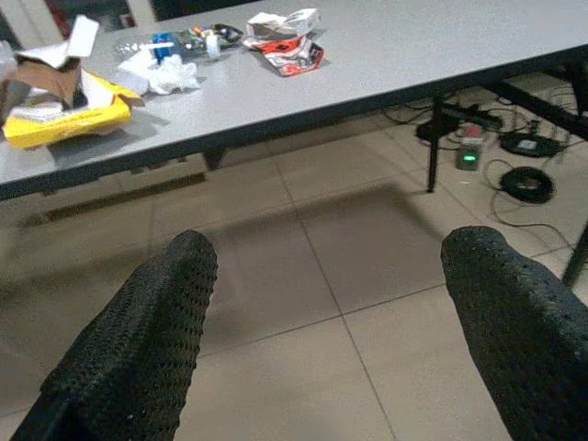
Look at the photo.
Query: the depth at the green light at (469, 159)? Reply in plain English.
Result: The green light at (469, 159) sits 143.7 cm from the camera.
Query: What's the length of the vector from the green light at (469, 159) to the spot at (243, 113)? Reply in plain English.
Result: distance from the green light at (469, 159) to the spot at (243, 113) is roughly 126.6 cm
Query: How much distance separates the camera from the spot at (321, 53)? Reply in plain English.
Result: In this image, the depth of the spot at (321, 53) is roughly 48.3 cm.
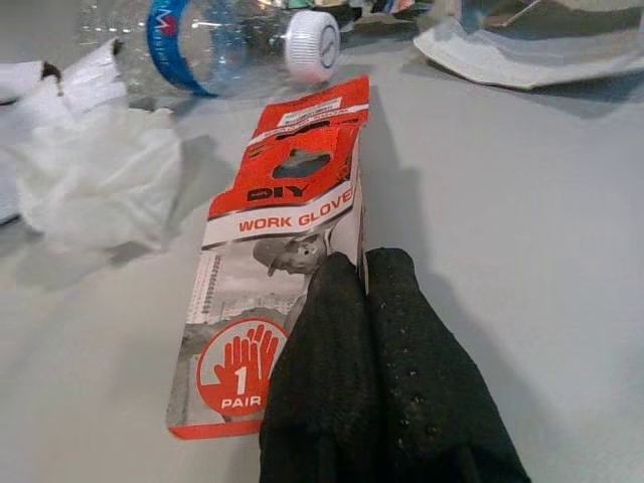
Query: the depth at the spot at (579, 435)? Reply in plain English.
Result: The spot at (579, 435) sits 8.4 cm from the camera.
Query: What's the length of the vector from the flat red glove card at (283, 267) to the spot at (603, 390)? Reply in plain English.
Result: distance from the flat red glove card at (283, 267) to the spot at (603, 390) is roughly 8.2 cm
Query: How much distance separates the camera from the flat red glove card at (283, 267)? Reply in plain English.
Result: In this image, the depth of the flat red glove card at (283, 267) is roughly 11.5 cm.
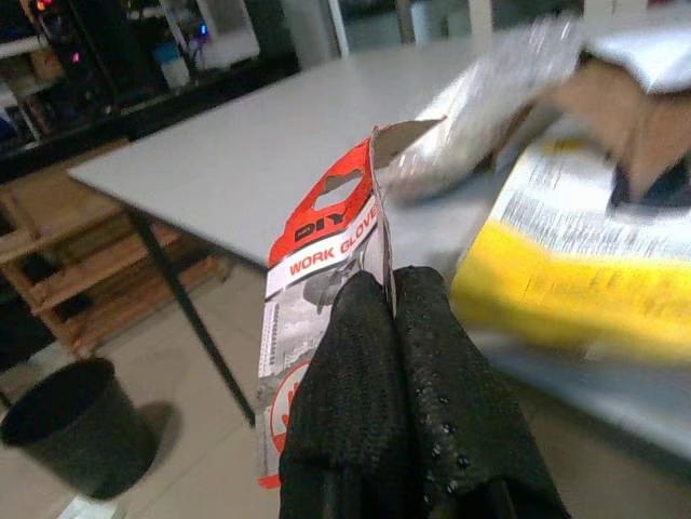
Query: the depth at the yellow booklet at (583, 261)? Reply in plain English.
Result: The yellow booklet at (583, 261) sits 15.0 cm from the camera.
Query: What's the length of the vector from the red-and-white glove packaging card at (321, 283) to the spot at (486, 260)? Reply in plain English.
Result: distance from the red-and-white glove packaging card at (321, 283) to the spot at (486, 260) is roughly 6.0 cm
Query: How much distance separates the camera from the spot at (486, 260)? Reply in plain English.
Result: In this image, the depth of the spot at (486, 260) is roughly 15.3 cm.
